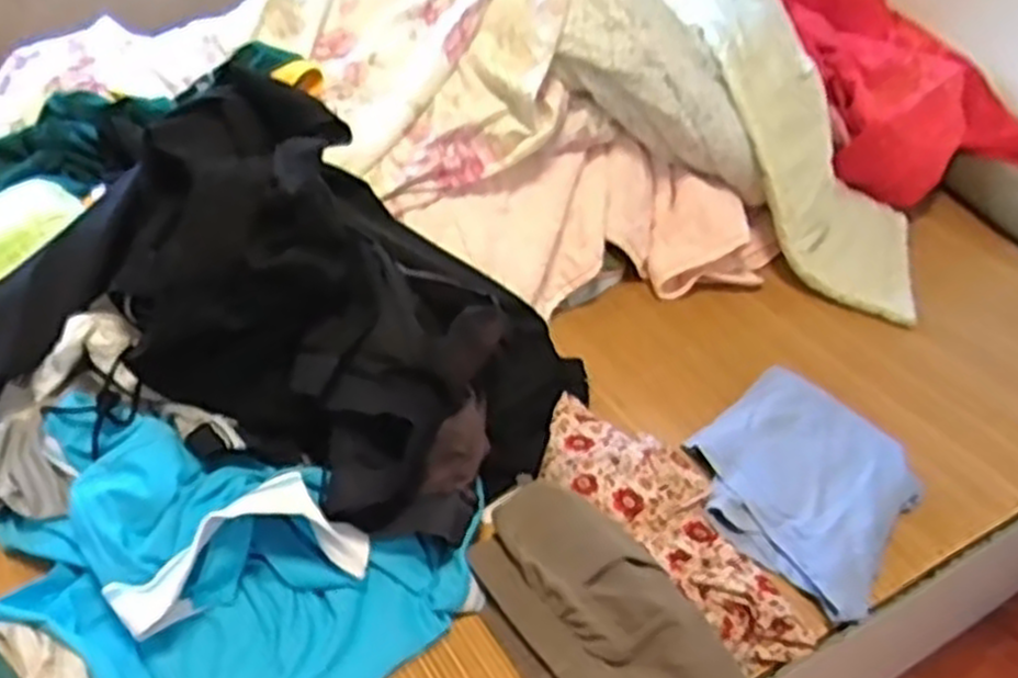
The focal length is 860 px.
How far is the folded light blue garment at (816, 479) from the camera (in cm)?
97.3
